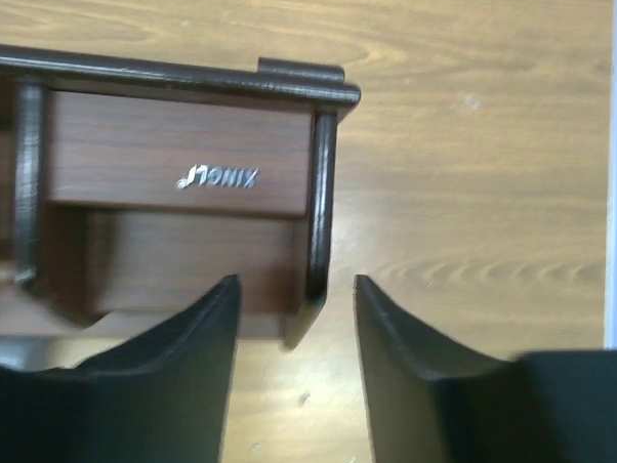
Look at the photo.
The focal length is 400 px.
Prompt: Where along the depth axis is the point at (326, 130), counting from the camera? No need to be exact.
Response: 6 in.

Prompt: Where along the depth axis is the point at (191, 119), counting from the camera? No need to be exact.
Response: 6 in.

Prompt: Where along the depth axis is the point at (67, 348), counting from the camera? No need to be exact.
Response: 10 in.

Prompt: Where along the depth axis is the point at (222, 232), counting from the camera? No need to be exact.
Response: 7 in.

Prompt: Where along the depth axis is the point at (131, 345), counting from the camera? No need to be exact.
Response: 3 in.

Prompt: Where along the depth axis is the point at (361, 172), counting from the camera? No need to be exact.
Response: 11 in.

